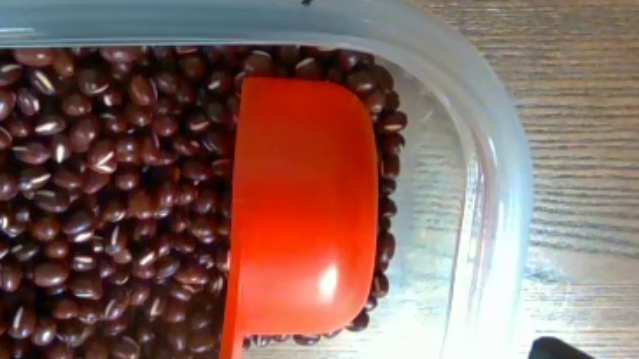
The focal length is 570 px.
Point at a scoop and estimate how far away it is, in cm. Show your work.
Location: (303, 172)
Opposite edges: (230, 272), (369, 285)
Apparent span = √((369 - 230)² + (285 - 272)²) = 140 px
Actual span ≈ 2.9 cm
Distance = focal length × actual span / apparent span = 570 × 2.9 / 140 = 11.8 cm
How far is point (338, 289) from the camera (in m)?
0.114
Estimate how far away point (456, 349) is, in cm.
12.3
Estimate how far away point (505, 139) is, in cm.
9.7
